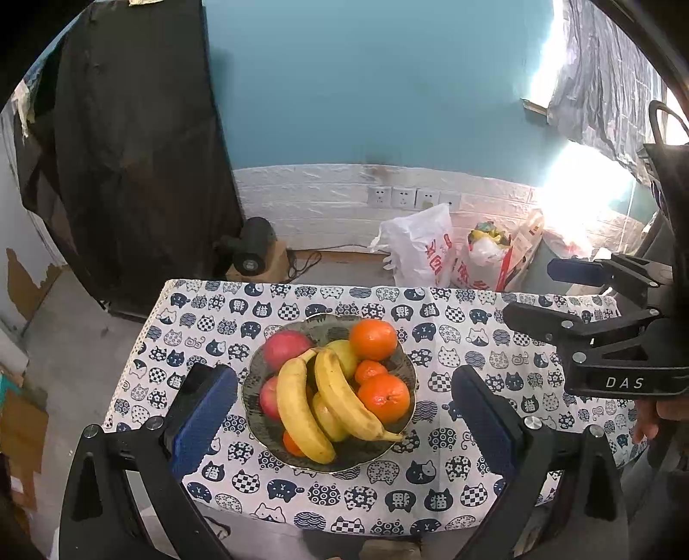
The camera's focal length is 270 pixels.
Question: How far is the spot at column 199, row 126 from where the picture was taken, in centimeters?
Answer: 60.1 centimeters

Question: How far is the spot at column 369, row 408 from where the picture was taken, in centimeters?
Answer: 29.6 centimeters

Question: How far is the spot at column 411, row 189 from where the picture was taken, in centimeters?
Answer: 86.1 centimeters

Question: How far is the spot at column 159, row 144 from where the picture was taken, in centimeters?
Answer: 46.5 centimeters

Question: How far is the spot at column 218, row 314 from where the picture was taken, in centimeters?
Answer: 47.6 centimeters

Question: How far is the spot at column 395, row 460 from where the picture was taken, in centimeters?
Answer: 29.8 centimeters

